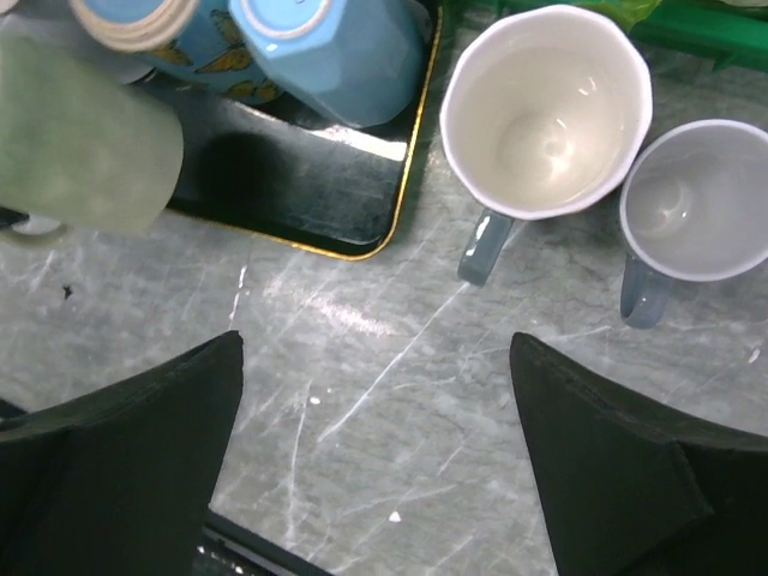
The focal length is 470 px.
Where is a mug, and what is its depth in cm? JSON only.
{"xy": [547, 105], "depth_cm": 26.2}
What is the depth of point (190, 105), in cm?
35.1
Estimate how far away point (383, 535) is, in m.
0.360
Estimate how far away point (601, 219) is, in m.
0.293
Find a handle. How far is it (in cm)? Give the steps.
Location: (492, 228)
Edge pixels: (470, 241), (498, 254)
Span in the image = sqrt((498 - 470)^2 + (254 - 241)^2) = 31 px
Actual span: about 1.4 cm
Depth = focal length * actual span / span in the image = 470 * 1.4 / 31 = 21.2 cm
